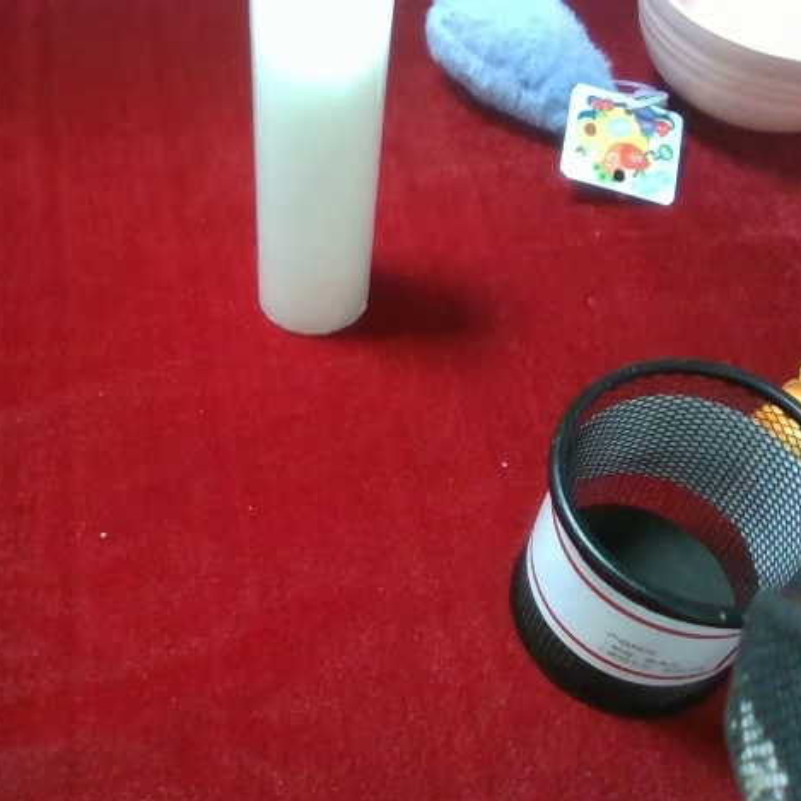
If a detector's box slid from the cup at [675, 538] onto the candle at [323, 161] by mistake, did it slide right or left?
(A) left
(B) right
(A) left
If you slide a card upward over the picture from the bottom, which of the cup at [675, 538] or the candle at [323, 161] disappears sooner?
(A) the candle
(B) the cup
(B) the cup
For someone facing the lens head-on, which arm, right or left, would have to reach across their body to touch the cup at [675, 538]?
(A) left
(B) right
(B) right
